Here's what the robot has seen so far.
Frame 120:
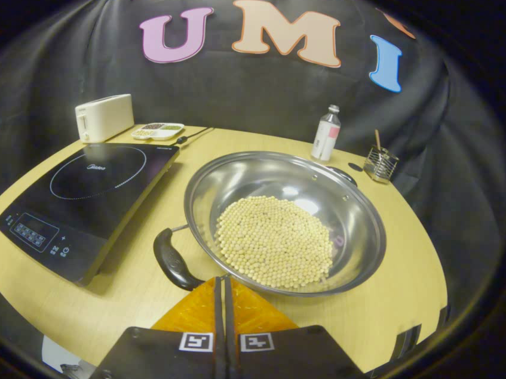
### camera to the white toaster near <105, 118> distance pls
17.4 inches

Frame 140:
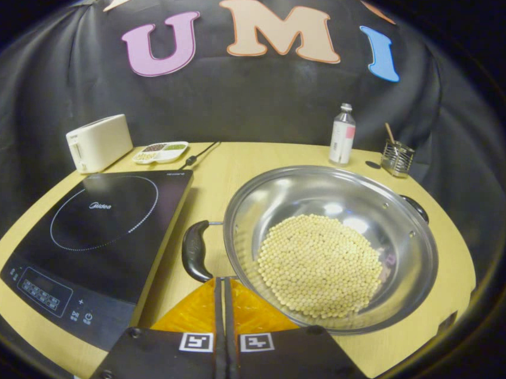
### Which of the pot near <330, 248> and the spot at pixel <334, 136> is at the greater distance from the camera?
The spot at pixel <334, 136>

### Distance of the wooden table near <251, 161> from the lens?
20.4 inches

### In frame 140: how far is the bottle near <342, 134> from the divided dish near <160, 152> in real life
20.8 inches

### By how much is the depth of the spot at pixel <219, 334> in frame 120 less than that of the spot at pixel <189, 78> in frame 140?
17.3 inches

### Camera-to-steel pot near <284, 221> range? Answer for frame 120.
11.5 inches

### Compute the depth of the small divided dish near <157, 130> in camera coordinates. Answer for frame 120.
22.1 inches

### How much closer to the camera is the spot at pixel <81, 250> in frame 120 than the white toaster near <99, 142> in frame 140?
10.5 inches

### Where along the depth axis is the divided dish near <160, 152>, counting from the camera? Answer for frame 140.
20.8 inches

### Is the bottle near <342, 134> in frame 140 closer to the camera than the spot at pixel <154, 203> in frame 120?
No

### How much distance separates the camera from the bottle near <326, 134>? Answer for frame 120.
19.8 inches

